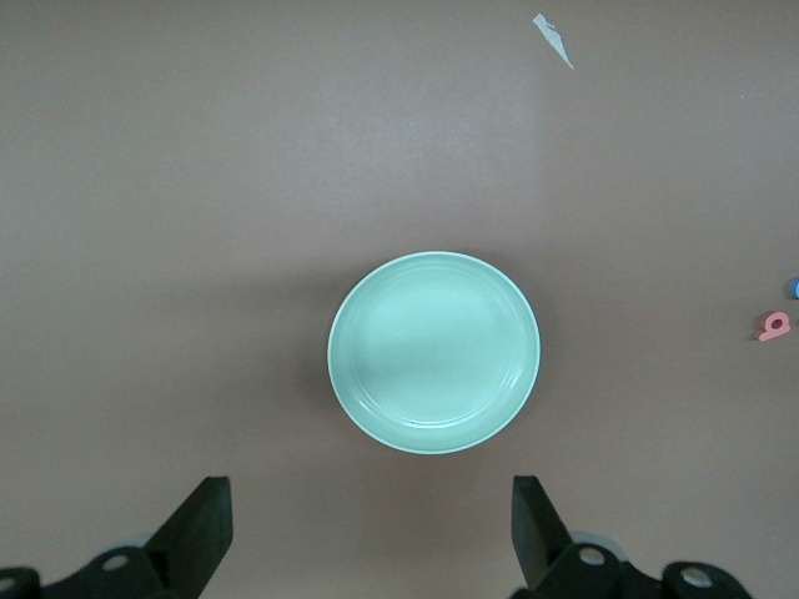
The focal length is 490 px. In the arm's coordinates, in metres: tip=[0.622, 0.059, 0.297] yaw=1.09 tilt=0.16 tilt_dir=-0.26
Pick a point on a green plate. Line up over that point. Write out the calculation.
Green plate: pixel (433, 348)
Where the gripper would land: (380, 296)
Error right in the picture ≈ 0.049 m
Error up in the picture ≈ -0.053 m
Picture right, in the arm's axes = (cos(yaw), sin(yaw)) = (cos(1.09), sin(1.09)) = (0.462, 0.887)
Picture up, in the arm's axes = (-sin(yaw), cos(yaw)) = (-0.887, 0.462)
Move = error right × picture right + error up × picture up = 0.049 × (0.462, 0.887) + (-0.053) × (-0.887, 0.462) = (0.070, 0.019) m
Goal = tip + move = (0.622, 0.059) + (0.070, 0.019) = (0.692, 0.078) m
Length of the move = √(0.070² + 0.019²) = 0.073 m
Lined up before moving (within 0.02 m)? 0.073 ≥ 0.02, so no
